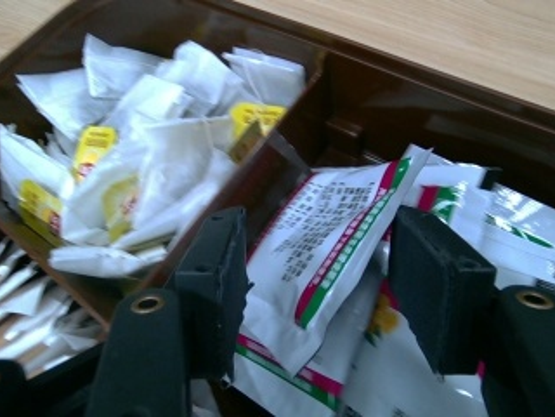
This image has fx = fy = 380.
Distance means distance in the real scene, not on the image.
[request] What's the spatial distance between the spot at pixel (359,157) and the spot at pixel (262,228)? Reply in plain English.
[reply] A string stretched from the spot at pixel (359,157) to the spot at pixel (262,228) would measure 6.0 centimetres.
[request] The spot at pixel (262,228) is how far from the camera? Reply in plain English.
[reply] From the lens, the spot at pixel (262,228) is about 16.1 centimetres away.
[request] The spot at pixel (266,204) closer than the spot at pixel (514,275)?
[reply] no
[request] Can you tell how far the spot at pixel (92,195) is from the camera? Reply in plain English.
[reply] The distance from the camera to the spot at pixel (92,195) comes out to 14.0 centimetres.
[request] Quick check: how far is the spot at pixel (373,56) from the spot at pixel (266,204)? Reply in plain English.
[reply] As the crow flies, the spot at pixel (373,56) to the spot at pixel (266,204) is 7.0 centimetres.
